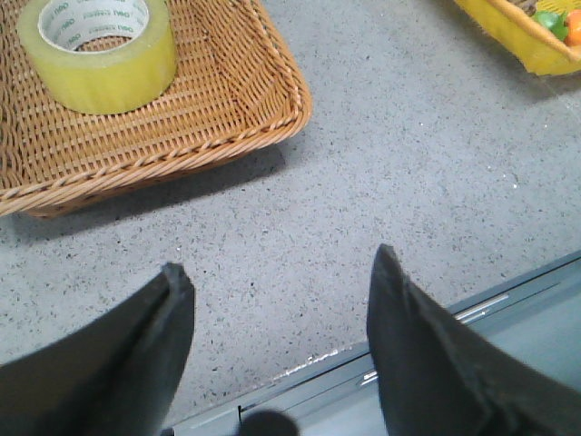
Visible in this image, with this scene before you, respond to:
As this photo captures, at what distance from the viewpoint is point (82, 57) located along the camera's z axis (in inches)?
12.73

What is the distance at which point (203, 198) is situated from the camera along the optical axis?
13.57 inches

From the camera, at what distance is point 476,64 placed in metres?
0.448

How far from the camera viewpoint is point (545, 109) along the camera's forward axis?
422 mm

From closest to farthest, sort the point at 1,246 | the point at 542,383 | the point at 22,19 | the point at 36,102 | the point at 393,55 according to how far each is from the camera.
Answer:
the point at 542,383
the point at 1,246
the point at 22,19
the point at 36,102
the point at 393,55

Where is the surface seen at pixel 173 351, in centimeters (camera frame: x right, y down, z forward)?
(-2.6, 3.5, 10.1)

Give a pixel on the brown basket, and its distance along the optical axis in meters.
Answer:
(209, 109), 0.374 meters

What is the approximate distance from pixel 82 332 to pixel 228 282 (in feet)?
0.770

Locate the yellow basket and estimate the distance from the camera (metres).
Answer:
(517, 41), 0.393 metres

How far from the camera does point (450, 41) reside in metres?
0.464

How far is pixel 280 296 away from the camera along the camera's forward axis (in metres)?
0.309

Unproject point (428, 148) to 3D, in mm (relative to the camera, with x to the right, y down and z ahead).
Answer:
(120, -43, 388)

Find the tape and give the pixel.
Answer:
(100, 50)

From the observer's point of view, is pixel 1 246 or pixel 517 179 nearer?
pixel 1 246

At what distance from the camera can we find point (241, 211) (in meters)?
0.342

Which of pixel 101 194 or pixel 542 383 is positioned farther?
pixel 101 194

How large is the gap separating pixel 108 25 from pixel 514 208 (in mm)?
374

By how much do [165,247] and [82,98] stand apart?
0.134m

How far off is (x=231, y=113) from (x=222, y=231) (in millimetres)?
106

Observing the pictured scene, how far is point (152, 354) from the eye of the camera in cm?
8.8
